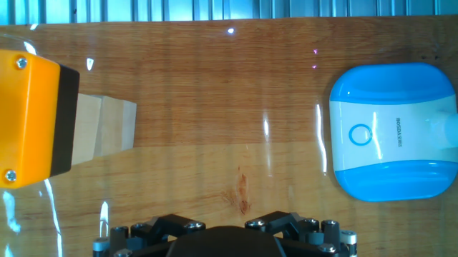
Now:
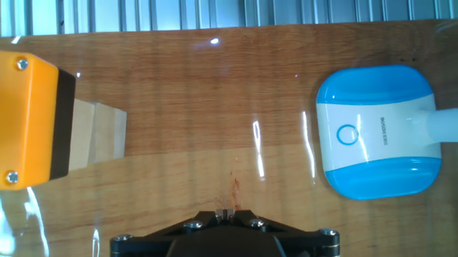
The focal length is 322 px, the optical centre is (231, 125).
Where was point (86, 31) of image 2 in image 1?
[99, 20]
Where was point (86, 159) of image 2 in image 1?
[91, 152]
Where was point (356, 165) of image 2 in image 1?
[368, 166]
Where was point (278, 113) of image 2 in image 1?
[289, 109]
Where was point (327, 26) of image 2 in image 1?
[345, 19]
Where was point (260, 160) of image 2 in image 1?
[269, 157]
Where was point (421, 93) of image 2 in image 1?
[442, 94]
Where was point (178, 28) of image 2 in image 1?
[190, 18]
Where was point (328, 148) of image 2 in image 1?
[340, 147]
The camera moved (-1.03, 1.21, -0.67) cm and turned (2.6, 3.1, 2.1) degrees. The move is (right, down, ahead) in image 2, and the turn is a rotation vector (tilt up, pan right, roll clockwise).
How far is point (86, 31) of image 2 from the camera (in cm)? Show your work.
Match in image 1: (99, 20)
Lens distortion: small
Without the rotation = (99, 20) rotated by (-2.6, -3.1, -2.1) degrees = (77, 39)
Parallax in x = 77 - 86 = -9 px, too small to triangulate
Estimated depth: about 41.4 cm
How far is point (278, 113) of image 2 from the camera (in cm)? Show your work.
Match in image 1: (289, 109)
Lens distortion: small
Without the rotation = (289, 109) rotated by (-2.6, -3.1, -2.1) degrees = (271, 122)
Parallax in y = 122 - 113 = 9 px, too small to triangulate
Estimated depth: about 42.7 cm
